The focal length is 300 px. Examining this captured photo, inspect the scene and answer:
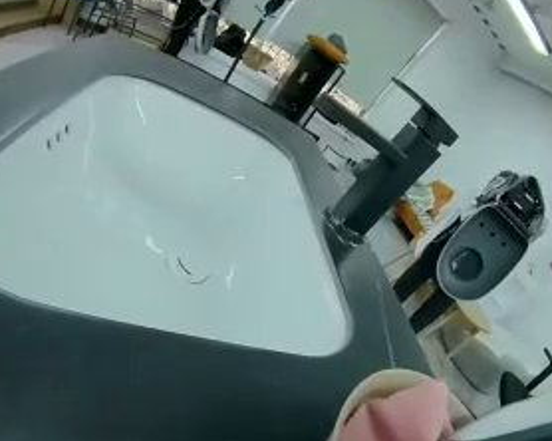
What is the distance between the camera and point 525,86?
324.7 cm

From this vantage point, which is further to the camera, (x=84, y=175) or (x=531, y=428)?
(x=84, y=175)

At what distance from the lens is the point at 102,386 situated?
105 millimetres

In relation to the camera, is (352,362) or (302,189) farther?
(302,189)

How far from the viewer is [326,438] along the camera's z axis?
0.430ft

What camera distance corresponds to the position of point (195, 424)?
0.110m

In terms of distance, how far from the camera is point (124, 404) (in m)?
0.103

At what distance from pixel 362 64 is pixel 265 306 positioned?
4352 mm

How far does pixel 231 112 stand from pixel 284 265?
0.326 metres

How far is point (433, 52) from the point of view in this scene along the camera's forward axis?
3731 millimetres

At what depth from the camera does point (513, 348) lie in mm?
1696

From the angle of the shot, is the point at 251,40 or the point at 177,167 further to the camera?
the point at 251,40

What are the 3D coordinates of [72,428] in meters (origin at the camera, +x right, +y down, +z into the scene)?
(-0.081, 0.070, 0.086)

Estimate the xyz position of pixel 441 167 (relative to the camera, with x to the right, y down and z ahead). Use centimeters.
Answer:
(223.6, -83.4, 387.4)

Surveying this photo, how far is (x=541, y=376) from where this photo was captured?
1.145 meters

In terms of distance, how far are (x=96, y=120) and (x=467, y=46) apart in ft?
16.194

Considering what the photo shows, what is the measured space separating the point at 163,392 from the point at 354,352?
5.68 inches

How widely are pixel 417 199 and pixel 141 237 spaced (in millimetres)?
3627

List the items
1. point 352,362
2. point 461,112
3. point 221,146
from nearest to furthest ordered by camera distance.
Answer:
1. point 352,362
2. point 221,146
3. point 461,112

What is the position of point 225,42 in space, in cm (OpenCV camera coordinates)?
(-61.6, -206.6, 348.4)

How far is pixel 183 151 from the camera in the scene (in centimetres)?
46.6

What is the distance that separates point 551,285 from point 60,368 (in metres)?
3.404

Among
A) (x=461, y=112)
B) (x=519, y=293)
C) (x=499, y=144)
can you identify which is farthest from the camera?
(x=461, y=112)
